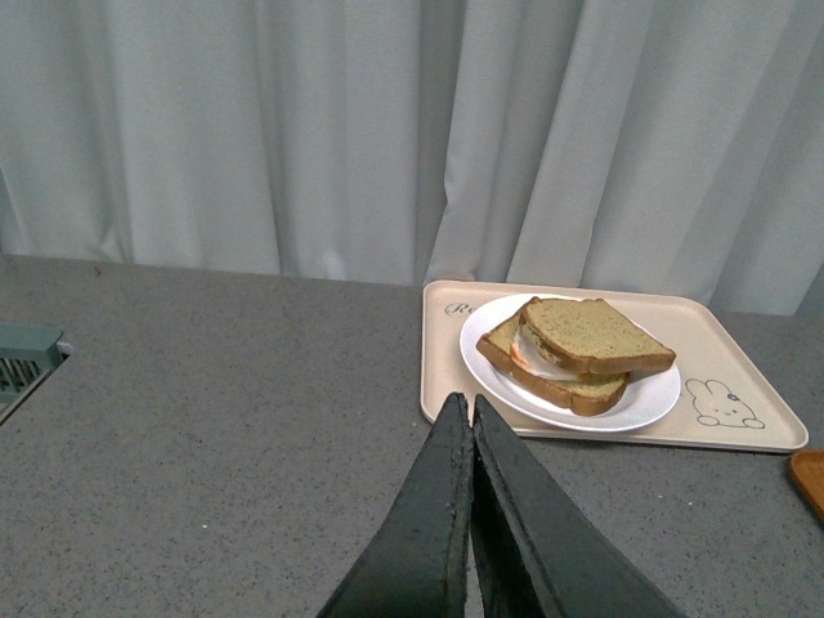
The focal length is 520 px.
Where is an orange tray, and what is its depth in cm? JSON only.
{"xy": [683, 322], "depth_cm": 66.9}
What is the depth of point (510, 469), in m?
0.076
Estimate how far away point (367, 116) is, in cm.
56.9
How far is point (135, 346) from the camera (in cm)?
54.9
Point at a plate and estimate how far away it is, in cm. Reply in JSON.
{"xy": [650, 395], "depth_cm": 49.5}
